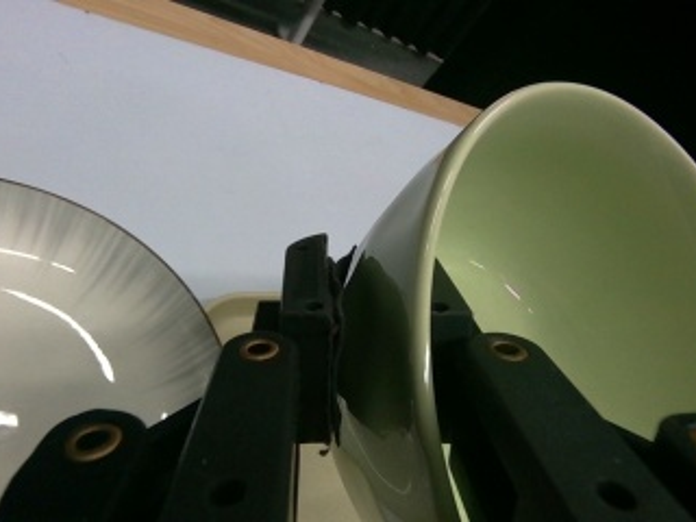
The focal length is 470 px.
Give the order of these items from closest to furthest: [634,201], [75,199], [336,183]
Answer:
[634,201], [75,199], [336,183]

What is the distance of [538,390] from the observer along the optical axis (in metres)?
0.065

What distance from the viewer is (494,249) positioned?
18.4 centimetres

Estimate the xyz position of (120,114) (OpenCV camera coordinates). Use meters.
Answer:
(-0.135, -0.087, 0.270)

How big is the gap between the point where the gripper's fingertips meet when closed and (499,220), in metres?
0.087

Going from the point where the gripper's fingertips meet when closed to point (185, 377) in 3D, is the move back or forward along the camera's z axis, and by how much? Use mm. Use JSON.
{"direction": "forward", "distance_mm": 65}

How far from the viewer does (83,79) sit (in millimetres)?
269

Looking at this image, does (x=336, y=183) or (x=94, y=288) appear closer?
(x=94, y=288)

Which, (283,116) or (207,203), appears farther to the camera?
(283,116)

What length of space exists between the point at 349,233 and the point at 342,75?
269 mm

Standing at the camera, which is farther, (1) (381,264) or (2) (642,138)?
(2) (642,138)

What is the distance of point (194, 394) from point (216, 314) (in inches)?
1.86

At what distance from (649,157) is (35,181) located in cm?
24.8

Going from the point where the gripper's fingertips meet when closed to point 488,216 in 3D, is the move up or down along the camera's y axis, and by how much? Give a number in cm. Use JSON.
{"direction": "up", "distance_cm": 2.4}

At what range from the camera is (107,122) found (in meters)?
0.260

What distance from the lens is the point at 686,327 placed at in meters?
0.171

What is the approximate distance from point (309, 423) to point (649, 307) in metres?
0.150

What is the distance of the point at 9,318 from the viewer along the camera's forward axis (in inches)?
6.50

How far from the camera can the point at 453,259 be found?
0.591 ft

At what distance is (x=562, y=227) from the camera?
0.179 m

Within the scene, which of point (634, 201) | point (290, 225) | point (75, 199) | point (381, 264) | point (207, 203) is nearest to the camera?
point (381, 264)

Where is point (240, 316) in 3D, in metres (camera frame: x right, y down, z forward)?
(-0.053, 0.027, 0.228)

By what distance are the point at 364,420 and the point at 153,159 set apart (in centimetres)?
22.8

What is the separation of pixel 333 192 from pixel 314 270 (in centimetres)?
25.3

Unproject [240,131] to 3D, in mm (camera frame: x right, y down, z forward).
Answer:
(-75, -90, 324)

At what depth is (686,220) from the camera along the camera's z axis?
16.3 centimetres

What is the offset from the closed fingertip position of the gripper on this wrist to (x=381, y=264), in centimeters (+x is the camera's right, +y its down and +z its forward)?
(0.6, -0.7, -2.4)
